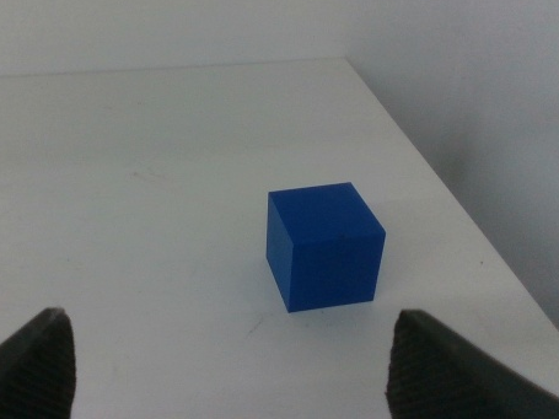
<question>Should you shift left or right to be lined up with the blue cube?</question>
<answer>right</answer>
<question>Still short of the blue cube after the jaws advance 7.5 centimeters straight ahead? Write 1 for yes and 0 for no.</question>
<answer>1</answer>
